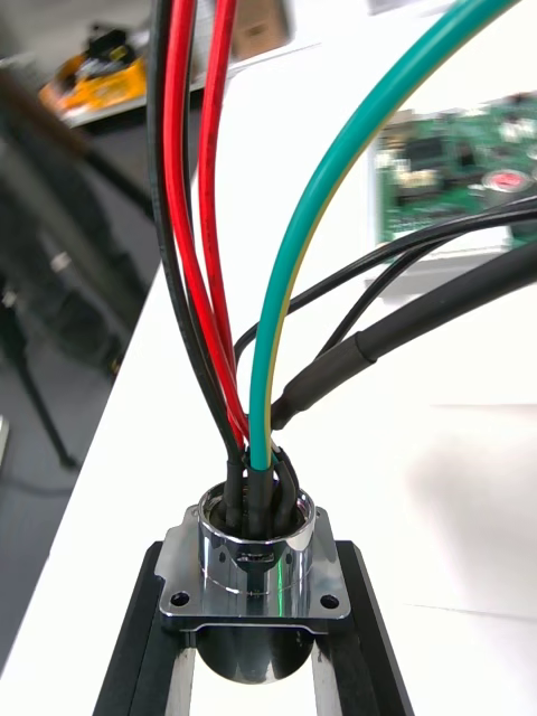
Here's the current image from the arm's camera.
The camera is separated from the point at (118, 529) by 34.6 cm.
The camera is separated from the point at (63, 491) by 124.2 cm.
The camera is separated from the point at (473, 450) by 30.4 cm.
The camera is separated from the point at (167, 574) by 8.9 cm.
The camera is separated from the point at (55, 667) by 29.8 cm.
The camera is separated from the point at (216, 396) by 8.8 cm.
